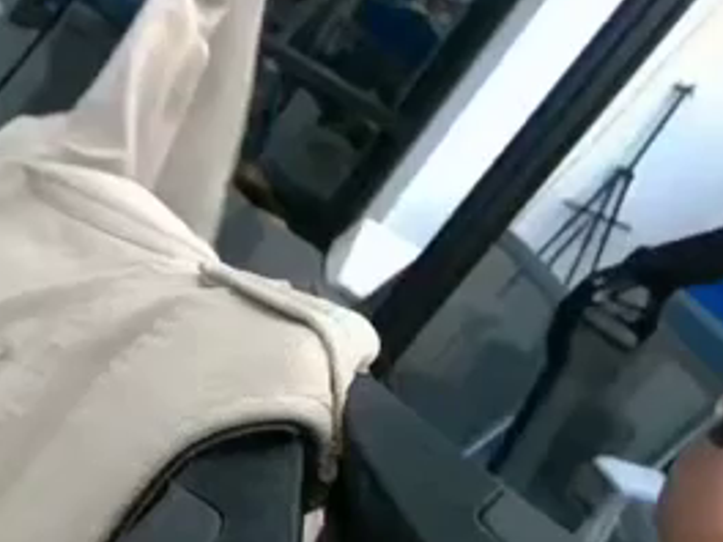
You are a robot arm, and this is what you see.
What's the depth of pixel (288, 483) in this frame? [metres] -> 0.075
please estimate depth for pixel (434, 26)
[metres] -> 3.368
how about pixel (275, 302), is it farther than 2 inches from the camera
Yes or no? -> yes
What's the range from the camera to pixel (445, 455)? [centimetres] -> 8.4
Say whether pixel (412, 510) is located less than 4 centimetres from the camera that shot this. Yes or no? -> no
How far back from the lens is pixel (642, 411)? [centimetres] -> 245.1
